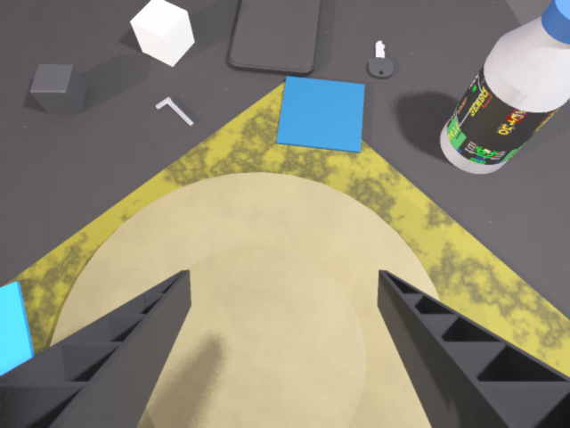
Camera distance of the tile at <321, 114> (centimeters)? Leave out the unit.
35.1
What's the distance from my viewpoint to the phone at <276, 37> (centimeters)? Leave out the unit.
38.0
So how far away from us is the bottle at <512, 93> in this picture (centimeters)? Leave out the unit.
25.5
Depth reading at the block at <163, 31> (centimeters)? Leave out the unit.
34.7
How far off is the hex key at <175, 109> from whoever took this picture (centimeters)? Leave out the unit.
35.3
